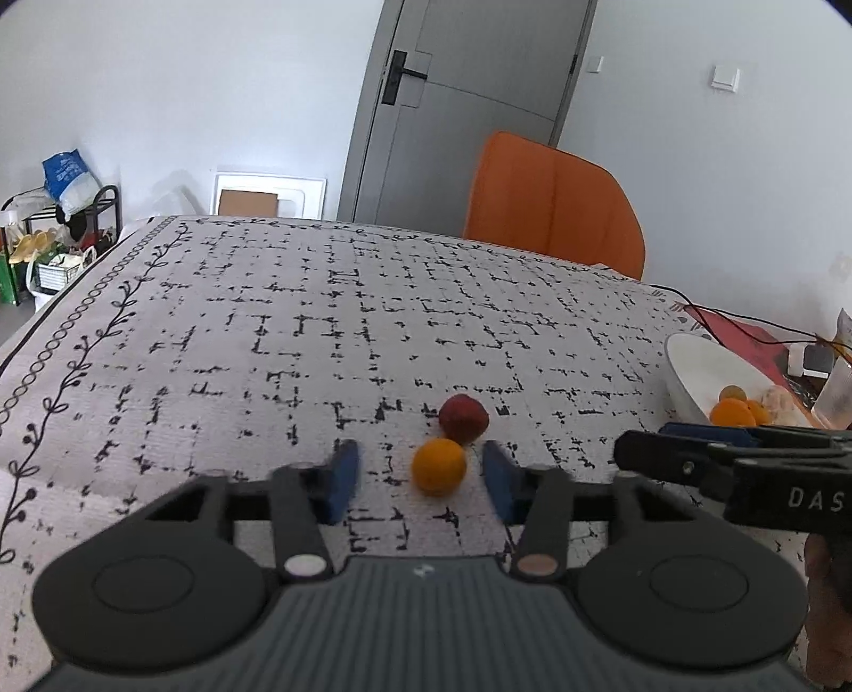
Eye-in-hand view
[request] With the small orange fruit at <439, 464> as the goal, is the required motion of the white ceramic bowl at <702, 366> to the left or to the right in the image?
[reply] left
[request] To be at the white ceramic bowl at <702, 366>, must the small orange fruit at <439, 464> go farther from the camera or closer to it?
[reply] farther
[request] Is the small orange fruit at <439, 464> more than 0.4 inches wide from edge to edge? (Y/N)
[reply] Y
